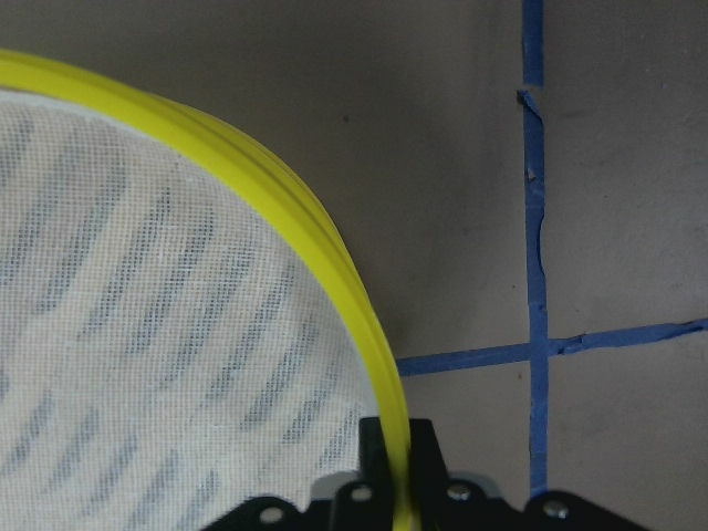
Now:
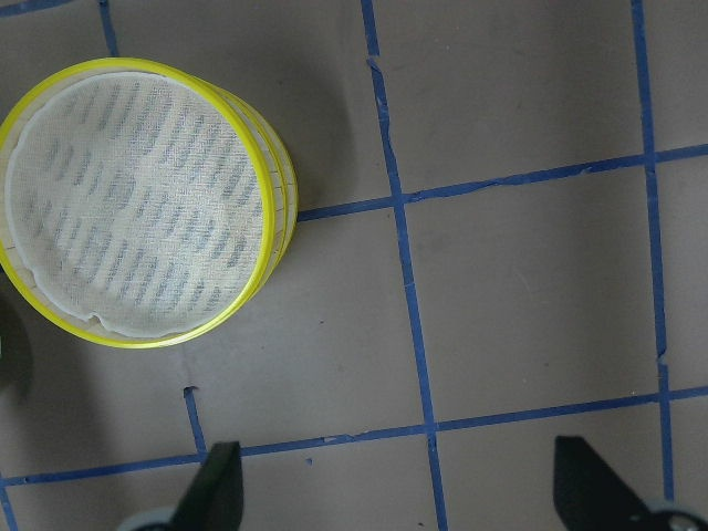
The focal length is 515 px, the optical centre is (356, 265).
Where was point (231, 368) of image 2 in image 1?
out of view
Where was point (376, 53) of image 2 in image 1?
[538, 81]
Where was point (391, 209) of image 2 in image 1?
[525, 365]
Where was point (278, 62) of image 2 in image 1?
[346, 77]
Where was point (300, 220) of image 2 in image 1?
hidden
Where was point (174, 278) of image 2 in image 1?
out of view
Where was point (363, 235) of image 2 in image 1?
[471, 407]
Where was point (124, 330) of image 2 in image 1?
out of view
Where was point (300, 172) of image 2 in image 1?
[369, 292]
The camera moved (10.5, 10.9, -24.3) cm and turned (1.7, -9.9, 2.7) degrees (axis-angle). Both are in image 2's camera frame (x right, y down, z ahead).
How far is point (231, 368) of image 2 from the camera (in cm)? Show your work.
Same point in image 1: out of view, so can't triangulate
Estimated depth ≈ 53.2 cm
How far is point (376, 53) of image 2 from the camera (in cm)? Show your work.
Same point in image 1: (538, 81)
Lens distortion: small
Without the rotation = (538, 81) rotated by (-1.7, 9.9, -2.7) degrees = (634, 73)
Disparity in x = 634 - 376 = 258 px
Pixels from centre = 634 - 356 = 278 px
Depth = (focal length × move right - pixels from centre × move ahead) / disparity = (515 × 10.5 - 278 × (-24.3)) / 258 = (5407.5 - (-6755.4)) / 258 = 12162.9 / 258 = 47.1 cm
